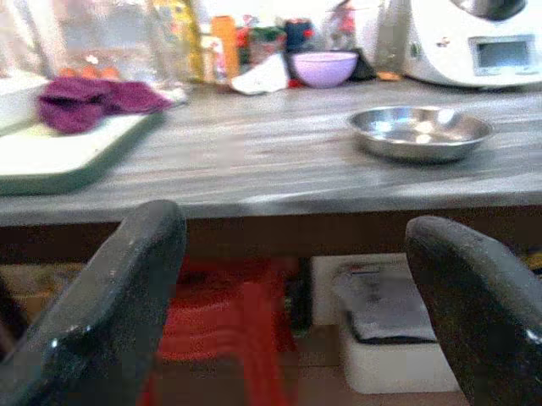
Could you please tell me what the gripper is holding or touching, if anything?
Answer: Nothing; the jaws look empty
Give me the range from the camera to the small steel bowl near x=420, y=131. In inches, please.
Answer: Roughly 16.9 inches.
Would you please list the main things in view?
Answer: Metal dish, purple cloth, light purple bowl, white appliance, counter, red stool-like object, white bin
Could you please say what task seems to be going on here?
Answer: The open gripper is facing a kitchen counter, perhaps to handle something on it, but the exact task isn't clear.
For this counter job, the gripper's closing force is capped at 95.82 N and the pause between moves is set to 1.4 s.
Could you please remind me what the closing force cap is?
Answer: 95.82 N
